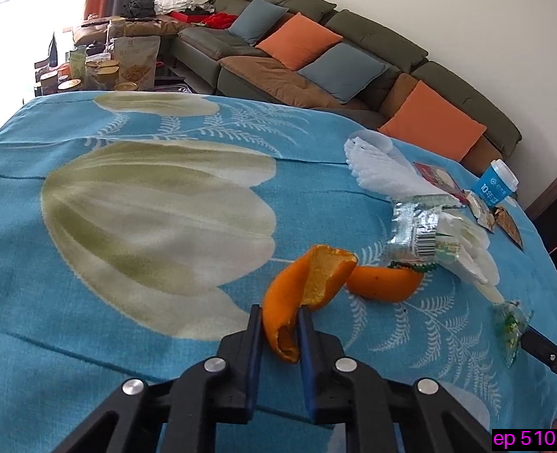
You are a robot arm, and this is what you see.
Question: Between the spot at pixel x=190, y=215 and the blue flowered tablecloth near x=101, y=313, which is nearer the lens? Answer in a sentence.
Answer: The blue flowered tablecloth near x=101, y=313 is closest.

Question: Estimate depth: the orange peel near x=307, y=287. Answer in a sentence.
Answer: The depth is 124 millimetres.

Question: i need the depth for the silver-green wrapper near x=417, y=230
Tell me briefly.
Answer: Maybe 145 millimetres.

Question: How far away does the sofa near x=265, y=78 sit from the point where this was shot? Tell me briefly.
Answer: Roughly 1194 millimetres.

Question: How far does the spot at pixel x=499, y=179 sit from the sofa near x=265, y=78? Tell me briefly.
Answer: Looks like 1179 millimetres.

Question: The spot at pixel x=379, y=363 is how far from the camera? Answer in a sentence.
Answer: That's 127 millimetres.

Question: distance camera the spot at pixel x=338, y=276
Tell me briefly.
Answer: About 126 millimetres from the camera.

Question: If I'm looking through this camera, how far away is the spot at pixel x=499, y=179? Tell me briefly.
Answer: Close to 299 millimetres.

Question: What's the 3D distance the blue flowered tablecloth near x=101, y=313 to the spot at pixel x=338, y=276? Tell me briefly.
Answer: Somewhere around 113 millimetres.

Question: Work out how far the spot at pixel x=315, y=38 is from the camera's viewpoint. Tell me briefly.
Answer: About 1349 millimetres.

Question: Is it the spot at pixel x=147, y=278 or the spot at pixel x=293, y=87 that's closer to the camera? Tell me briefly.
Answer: Closer: the spot at pixel x=147, y=278

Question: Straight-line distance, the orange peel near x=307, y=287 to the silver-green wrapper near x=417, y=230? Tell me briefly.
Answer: About 76 millimetres.

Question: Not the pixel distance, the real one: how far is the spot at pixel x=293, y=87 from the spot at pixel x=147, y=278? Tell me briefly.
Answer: 1306 millimetres or so.

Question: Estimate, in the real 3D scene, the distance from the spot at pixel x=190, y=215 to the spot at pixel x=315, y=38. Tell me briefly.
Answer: Straight line: 1688 millimetres.

